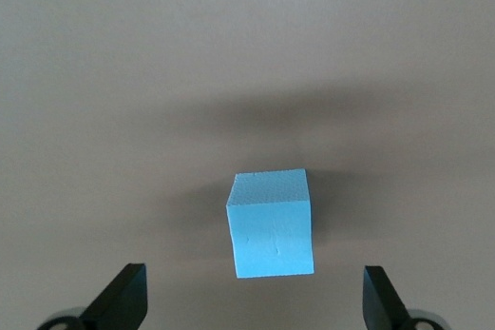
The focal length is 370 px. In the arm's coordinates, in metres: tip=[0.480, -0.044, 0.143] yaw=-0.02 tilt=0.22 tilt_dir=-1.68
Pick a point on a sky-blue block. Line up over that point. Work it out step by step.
Sky-blue block: at (269, 203)
Where the gripper would land: (269, 154)
Error right in the picture ≈ 0.002 m
Error up in the picture ≈ -0.012 m
Picture right, in the arm's axes = (cos(yaw), sin(yaw)) = (cos(-0.02), sin(-0.02)) = (1.000, -0.020)
Picture up, in the arm's axes = (-sin(yaw), cos(yaw)) = (0.020, 1.000)
Move = error right × picture right + error up × picture up = 0.002 × (1.000, -0.020) + (-0.012) × (0.020, 1.000) = (0.002, -0.012) m
Target = tip + move = (0.480, -0.044) + (0.002, -0.012) = (0.482, -0.056) m
Length of the move = √(0.002² + (-0.012)²) = 0.012 m
Lined up before the move (within 0.02 m)? 0.012 < 0.02, so yes
